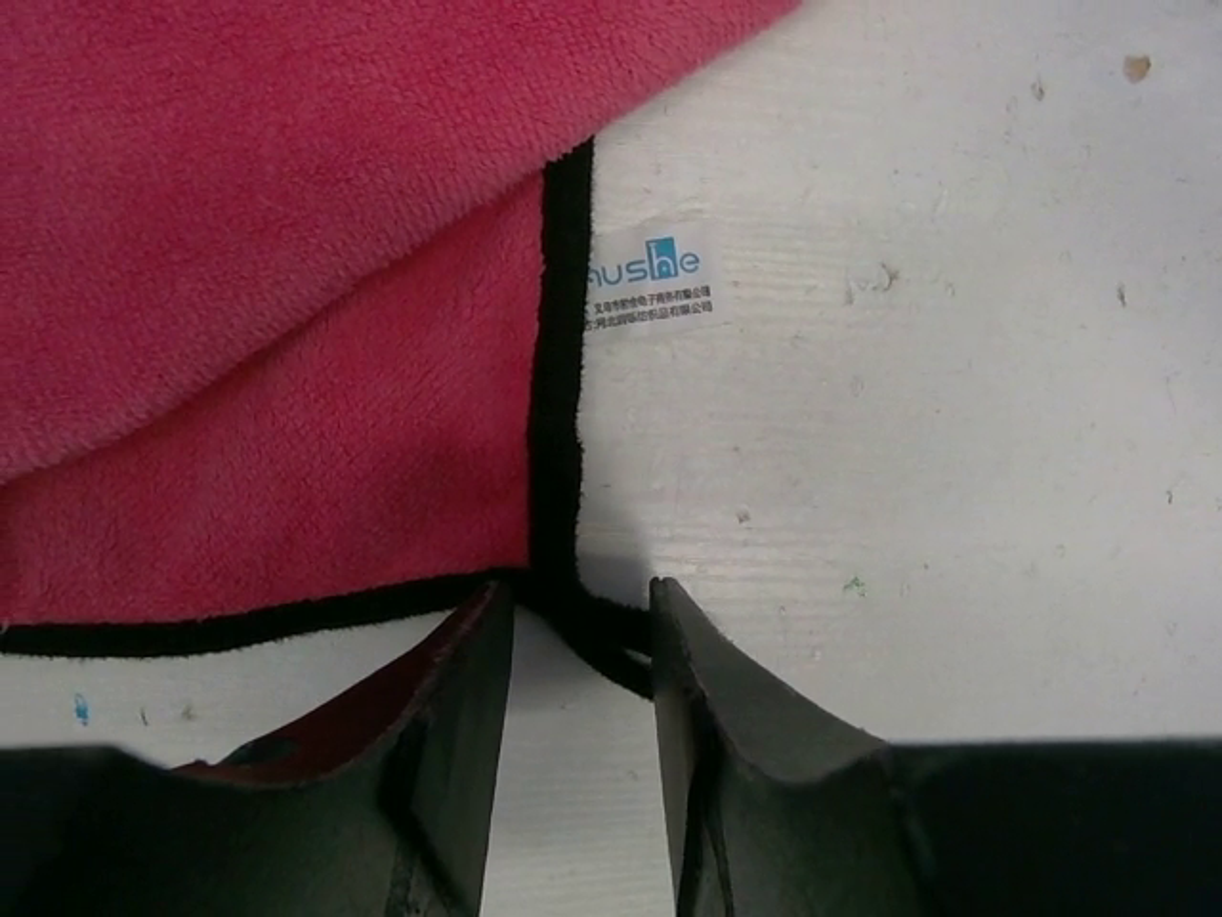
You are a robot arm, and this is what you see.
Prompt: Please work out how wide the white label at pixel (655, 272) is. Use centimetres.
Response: The white label at pixel (655, 272): about 2.6 centimetres.

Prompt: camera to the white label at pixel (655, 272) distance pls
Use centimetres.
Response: Close to 14.3 centimetres.

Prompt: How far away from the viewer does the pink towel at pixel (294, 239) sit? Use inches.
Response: Roughly 4.7 inches.

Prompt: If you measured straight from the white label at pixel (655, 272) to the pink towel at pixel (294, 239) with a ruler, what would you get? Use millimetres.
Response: I get 64 millimetres.

